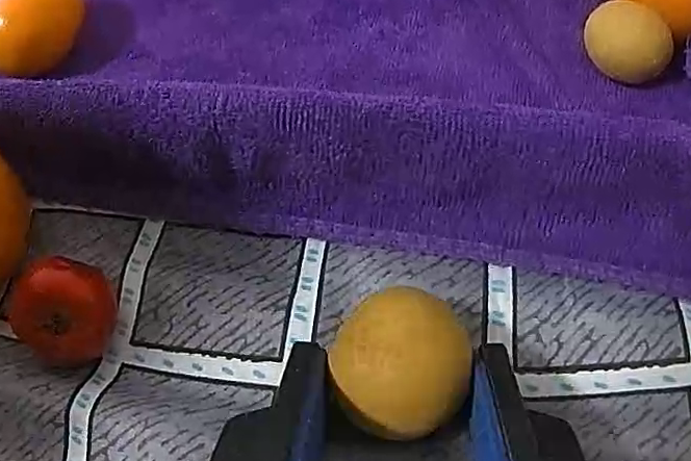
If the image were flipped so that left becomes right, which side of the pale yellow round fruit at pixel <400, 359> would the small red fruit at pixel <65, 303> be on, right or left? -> right
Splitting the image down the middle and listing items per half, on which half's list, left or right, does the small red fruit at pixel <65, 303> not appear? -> right
